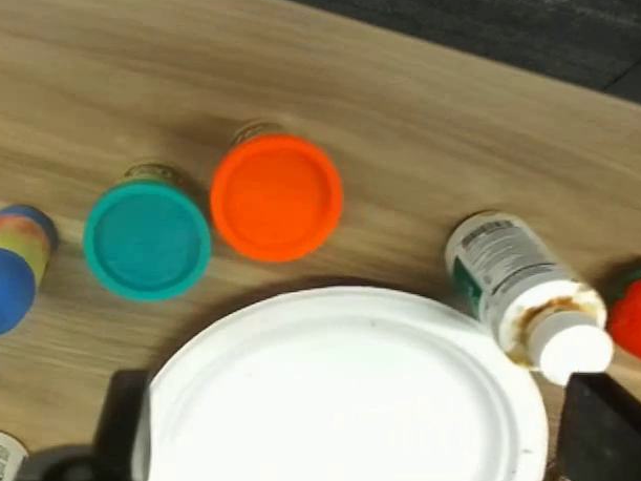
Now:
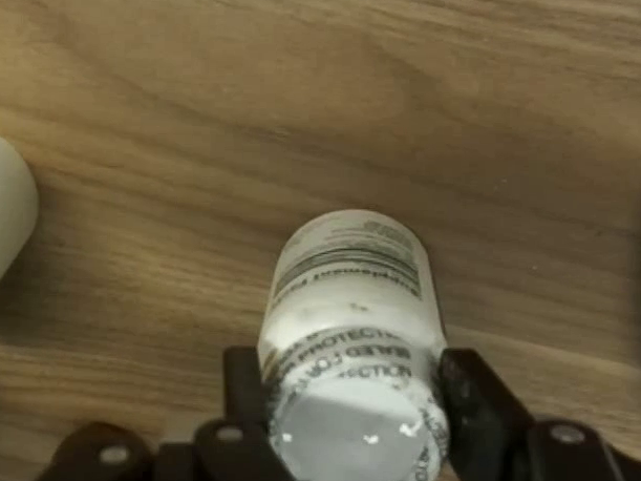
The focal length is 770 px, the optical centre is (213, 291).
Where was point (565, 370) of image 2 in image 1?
out of view
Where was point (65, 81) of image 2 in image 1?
out of view
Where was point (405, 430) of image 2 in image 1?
out of view
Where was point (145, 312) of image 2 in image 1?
out of view
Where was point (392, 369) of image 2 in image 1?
out of view
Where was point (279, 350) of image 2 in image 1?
out of view
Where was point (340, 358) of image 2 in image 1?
out of view
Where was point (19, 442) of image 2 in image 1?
out of view
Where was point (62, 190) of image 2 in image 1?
out of view
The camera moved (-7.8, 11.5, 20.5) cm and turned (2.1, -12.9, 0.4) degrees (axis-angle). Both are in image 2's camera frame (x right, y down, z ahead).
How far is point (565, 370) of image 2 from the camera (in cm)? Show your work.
Match in image 1: out of view, so can't triangulate
Depth ≈ 23.3 cm
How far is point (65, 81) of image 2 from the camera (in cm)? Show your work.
Match in image 1: out of view, so can't triangulate
Depth ≈ 22.4 cm
